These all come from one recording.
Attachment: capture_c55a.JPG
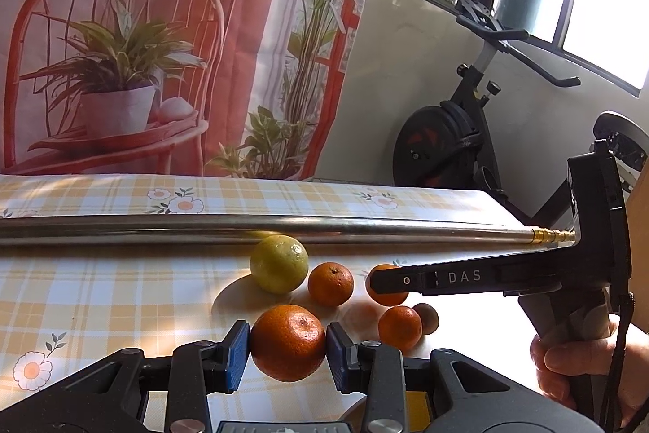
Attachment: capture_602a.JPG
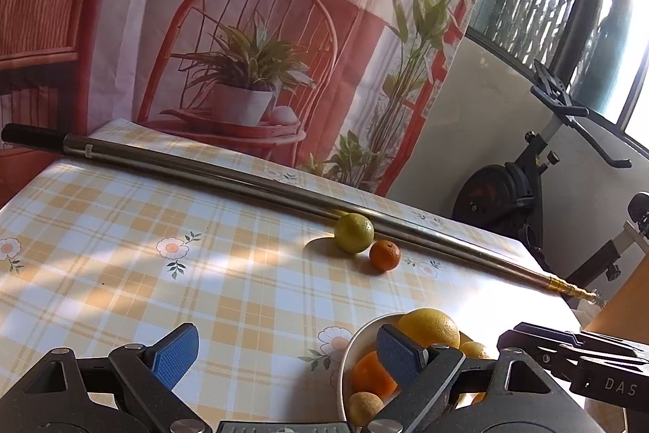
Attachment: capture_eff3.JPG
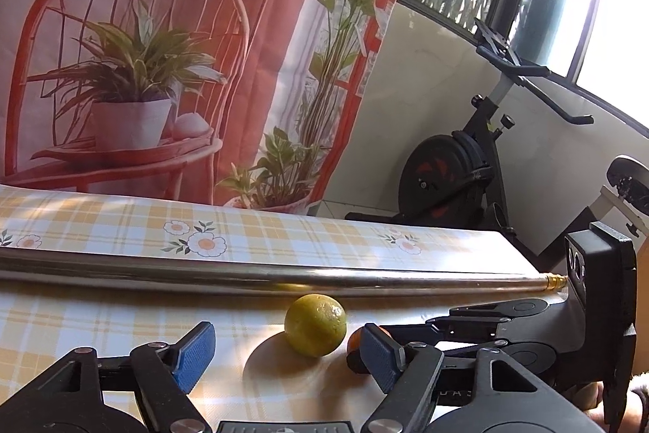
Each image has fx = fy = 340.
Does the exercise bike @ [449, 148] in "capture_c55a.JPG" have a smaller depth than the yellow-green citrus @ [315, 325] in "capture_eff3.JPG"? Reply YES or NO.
NO.
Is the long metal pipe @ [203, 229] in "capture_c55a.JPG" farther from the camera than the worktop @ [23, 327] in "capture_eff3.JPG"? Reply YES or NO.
YES.
